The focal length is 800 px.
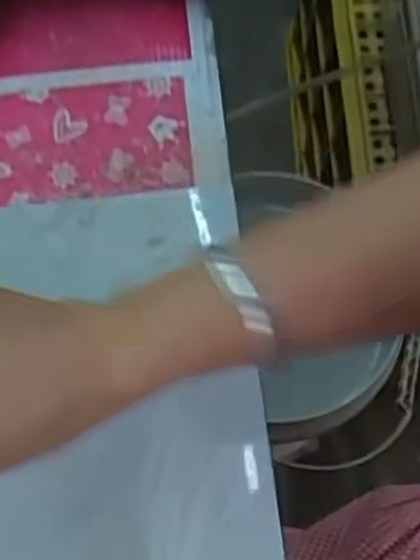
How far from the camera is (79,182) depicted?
0.458 metres

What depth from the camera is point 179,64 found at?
48.8 cm

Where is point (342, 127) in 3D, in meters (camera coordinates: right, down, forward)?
(0.153, -0.170, 0.972)

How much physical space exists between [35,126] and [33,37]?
5.4cm

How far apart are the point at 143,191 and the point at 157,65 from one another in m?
0.081

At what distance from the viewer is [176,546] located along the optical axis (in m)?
0.367

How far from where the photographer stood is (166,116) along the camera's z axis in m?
0.472

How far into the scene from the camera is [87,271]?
1.442 feet

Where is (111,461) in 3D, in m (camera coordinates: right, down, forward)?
(-0.047, 0.087, 0.371)

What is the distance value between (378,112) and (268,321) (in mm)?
671

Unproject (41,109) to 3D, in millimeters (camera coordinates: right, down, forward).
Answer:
(-97, -95, 481)

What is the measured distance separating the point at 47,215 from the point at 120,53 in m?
0.109

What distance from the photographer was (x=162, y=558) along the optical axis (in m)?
0.363

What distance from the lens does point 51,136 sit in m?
0.473

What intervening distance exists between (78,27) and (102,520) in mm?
284

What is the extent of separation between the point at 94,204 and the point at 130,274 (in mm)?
42

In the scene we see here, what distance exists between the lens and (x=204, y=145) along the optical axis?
465mm

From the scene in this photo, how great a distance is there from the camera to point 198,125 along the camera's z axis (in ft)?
1.544
